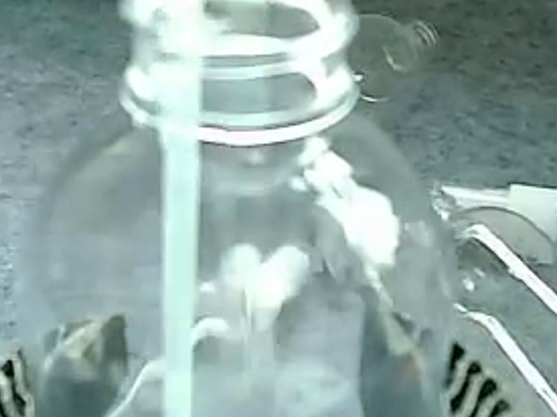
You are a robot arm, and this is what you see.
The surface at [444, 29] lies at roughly 41.5 centimeters from the camera.
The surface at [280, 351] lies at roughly 10.5 centimeters from the camera.
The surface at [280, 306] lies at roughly 10.3 centimeters from the camera.
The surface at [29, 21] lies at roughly 42.0 centimeters from the camera.
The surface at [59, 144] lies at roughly 34.7 centimeters from the camera.
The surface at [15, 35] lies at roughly 41.0 centimeters from the camera.
